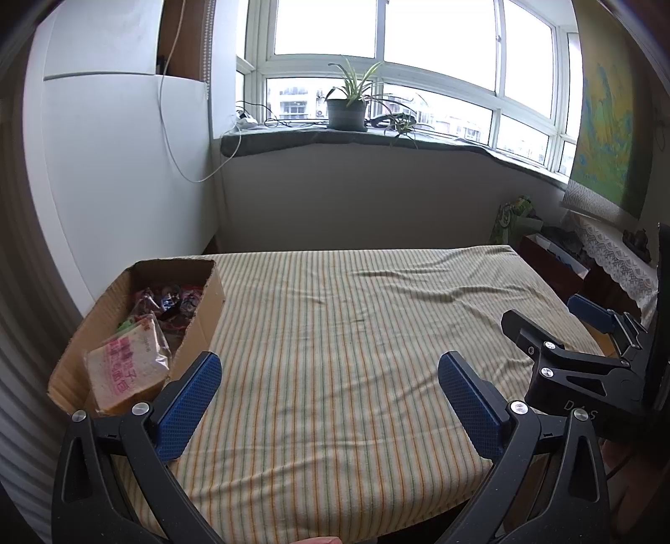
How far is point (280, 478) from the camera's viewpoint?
6.63 inches

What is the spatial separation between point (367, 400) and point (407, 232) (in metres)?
0.771

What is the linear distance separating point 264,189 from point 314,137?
0.769ft

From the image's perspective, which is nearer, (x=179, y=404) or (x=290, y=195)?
(x=179, y=404)

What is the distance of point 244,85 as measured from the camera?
108.0 centimetres

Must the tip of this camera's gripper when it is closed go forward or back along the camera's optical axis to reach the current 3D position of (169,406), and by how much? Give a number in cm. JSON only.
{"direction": "back", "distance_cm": 7.0}

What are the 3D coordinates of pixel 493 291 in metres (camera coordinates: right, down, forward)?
(0.290, 0.023, 0.391)

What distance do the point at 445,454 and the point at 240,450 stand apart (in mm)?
192

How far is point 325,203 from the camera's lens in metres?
0.829

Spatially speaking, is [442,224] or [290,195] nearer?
[290,195]

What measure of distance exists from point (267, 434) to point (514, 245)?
1.079 m

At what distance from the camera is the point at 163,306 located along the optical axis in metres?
0.269

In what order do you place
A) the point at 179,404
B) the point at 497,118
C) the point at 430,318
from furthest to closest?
the point at 497,118 → the point at 430,318 → the point at 179,404

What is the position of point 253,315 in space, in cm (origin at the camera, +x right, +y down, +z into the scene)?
(-10.3, 5.0, 33.5)

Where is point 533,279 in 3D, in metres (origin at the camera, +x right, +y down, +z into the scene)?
(0.427, 0.001, 0.418)

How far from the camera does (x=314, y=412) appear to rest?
8.96 inches

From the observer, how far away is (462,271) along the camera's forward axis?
44.0 cm

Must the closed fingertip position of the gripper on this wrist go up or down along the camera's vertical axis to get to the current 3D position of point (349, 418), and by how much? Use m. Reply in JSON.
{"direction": "down", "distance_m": 0.101}

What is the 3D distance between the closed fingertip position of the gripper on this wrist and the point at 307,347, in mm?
176

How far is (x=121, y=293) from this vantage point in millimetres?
292

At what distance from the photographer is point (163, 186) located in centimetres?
46.1

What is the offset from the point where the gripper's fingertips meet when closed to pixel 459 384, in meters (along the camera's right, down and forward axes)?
(0.051, 0.007, -0.044)

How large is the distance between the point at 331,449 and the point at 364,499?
5.8 cm

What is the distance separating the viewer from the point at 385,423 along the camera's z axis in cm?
21.8

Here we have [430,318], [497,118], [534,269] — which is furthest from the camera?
[497,118]

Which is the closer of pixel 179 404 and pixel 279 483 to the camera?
pixel 179 404

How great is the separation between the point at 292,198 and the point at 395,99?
1081 mm
